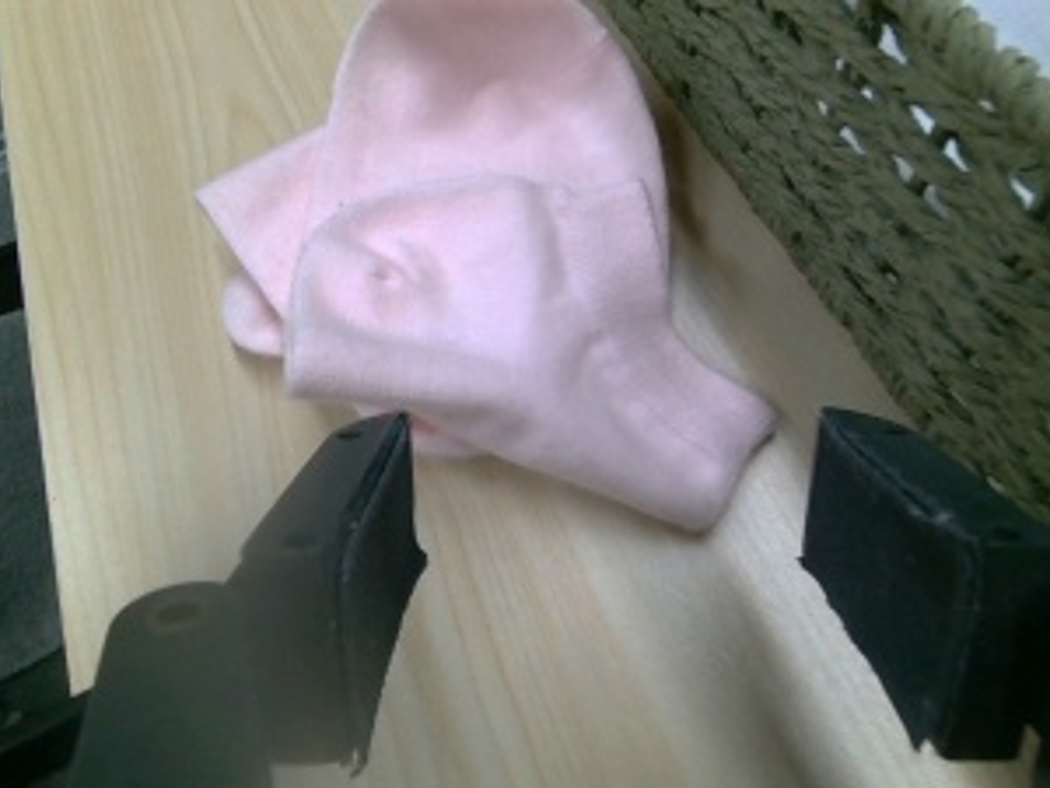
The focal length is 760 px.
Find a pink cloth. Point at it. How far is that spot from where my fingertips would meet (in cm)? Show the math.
Where the fingertips would meet: pixel (604, 463), depth ≈ 11.2 cm
Pink cloth: pixel (446, 229), depth ≈ 15.9 cm
Forward = object depth - fingertip depth = 15.9 - 11.2 = 4.7 cm
Right of the fingertips ≈ -2.9 cm
Down from the fingertips ≈ -4.6 cm
Distance = √(forward² + right² + down²) = √(4.7² + (-2.9)² + (-4.6)²) = 7.2 cm
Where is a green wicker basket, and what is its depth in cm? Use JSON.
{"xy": [985, 236], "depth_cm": 11.1}
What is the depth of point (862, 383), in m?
0.158
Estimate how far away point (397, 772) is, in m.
0.142
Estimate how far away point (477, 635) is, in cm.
15.0
